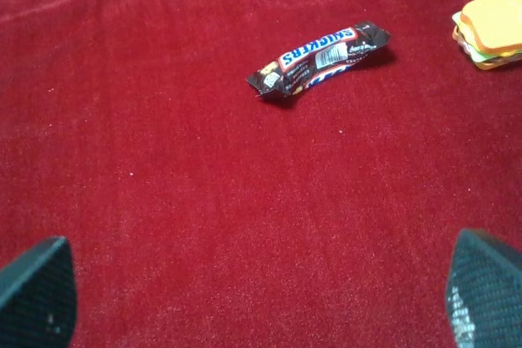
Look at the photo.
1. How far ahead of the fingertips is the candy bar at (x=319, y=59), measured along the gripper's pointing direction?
334 millimeters.
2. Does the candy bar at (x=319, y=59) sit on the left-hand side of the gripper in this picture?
No.
